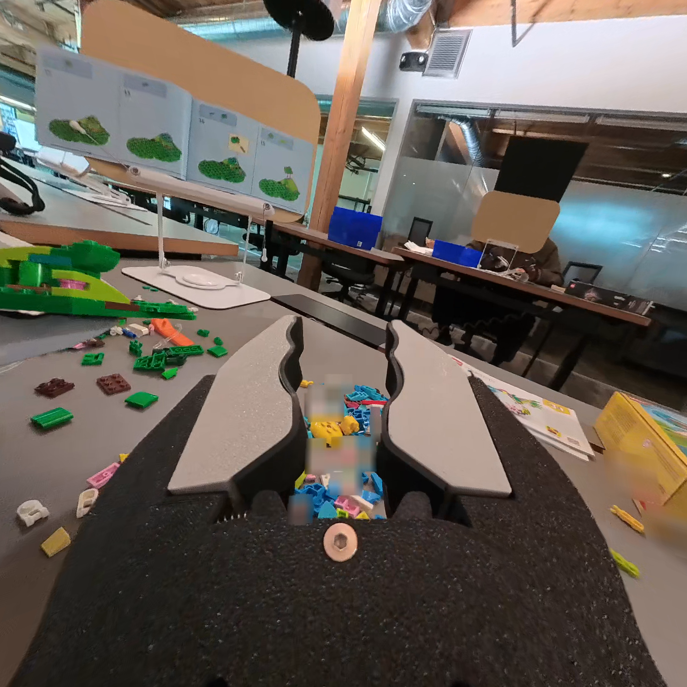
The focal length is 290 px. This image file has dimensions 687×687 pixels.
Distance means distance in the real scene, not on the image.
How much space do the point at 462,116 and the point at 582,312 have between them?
320.6cm

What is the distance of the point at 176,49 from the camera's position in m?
0.430

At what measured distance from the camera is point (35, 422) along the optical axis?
0.194 meters

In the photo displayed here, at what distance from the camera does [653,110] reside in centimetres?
251.7

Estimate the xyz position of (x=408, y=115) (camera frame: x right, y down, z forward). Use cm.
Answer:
(78.0, -274.9, 347.9)

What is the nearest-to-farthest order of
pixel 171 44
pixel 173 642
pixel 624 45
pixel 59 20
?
pixel 173 642, pixel 171 44, pixel 624 45, pixel 59 20

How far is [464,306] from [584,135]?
2.727m

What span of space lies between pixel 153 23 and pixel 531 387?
80.4 cm

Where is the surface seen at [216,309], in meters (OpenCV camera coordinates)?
(-0.203, -0.054, 0.459)

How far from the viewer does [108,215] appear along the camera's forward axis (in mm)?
710

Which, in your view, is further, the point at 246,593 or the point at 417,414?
the point at 417,414

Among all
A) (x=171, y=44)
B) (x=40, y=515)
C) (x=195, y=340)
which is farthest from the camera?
(x=171, y=44)

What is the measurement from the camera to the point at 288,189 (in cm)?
51.7

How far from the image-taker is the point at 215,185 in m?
0.470

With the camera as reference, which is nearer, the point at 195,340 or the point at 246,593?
the point at 246,593

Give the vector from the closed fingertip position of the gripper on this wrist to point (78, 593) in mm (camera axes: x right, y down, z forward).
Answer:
(-43, 50, -97)

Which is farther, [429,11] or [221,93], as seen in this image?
[429,11]

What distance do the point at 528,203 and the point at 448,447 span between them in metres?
1.653

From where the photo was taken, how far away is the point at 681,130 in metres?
2.526

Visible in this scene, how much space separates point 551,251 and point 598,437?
2.020 m

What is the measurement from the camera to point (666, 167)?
2625mm

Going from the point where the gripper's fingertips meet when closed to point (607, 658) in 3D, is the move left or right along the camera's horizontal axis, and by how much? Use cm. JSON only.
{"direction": "right", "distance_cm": 3.6}

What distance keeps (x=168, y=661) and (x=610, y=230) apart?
13.285 ft

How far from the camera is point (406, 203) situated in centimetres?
376.6

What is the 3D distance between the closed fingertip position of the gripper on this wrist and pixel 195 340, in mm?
279

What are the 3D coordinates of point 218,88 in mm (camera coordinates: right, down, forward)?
(-197, -403, 455)

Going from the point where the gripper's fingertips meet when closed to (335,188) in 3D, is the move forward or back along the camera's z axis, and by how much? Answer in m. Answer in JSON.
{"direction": "forward", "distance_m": 2.692}
